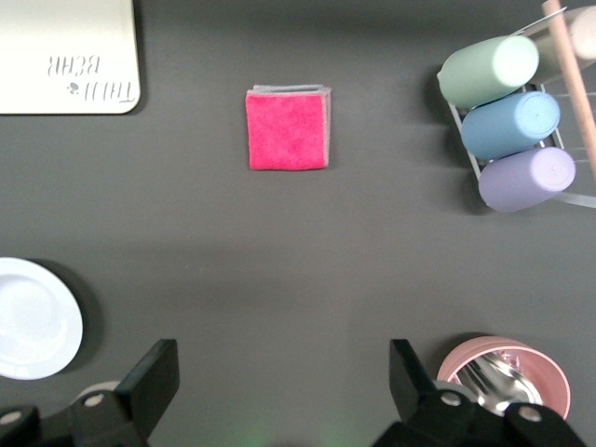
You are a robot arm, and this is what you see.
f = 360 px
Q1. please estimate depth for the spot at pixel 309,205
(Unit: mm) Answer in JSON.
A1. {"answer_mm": 578}

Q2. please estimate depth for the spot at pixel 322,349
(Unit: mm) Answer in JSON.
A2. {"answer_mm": 630}

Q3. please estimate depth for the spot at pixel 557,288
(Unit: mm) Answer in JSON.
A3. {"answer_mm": 594}

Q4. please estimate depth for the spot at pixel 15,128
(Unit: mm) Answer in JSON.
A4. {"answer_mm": 567}

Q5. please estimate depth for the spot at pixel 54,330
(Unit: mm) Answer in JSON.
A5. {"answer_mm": 622}

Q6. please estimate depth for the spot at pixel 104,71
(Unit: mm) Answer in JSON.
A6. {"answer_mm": 543}

